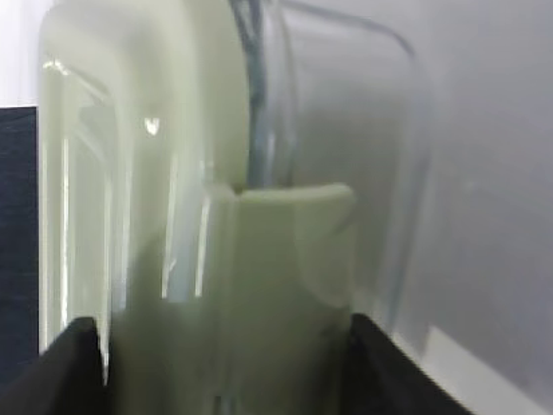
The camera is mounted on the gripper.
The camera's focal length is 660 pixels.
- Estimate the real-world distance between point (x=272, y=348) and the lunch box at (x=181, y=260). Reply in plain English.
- 1.8 centimeters
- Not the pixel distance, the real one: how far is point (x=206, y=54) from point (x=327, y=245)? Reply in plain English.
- 3.0 centimeters
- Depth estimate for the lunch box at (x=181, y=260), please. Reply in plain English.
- It's 8.9 centimeters away.
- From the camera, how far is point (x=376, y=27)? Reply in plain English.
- About 14.1 centimeters from the camera.
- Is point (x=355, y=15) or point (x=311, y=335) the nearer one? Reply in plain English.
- Point (x=311, y=335), I think.
